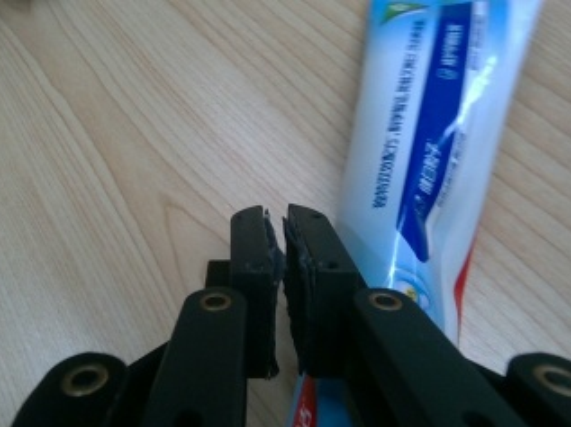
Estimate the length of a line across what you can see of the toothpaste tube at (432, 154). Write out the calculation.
True span ≈ 4.2 cm
Edges: (353, 135), (491, 169)
Apparent span = √((491 - 353)² + (169 - 135)²) = 142 px
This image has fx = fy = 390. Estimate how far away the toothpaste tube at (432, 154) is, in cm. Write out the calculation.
Depth = focal length × true span / apparent span = 390 × 4.2 / 142 = 11.5 cm
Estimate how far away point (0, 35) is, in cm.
19.9
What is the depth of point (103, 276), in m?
0.14
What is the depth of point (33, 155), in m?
0.17
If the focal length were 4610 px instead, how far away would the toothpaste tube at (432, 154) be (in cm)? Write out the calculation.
Depth = focal length × true span / apparent span = 4610 × 4.2 / 142 = 136.4 cm
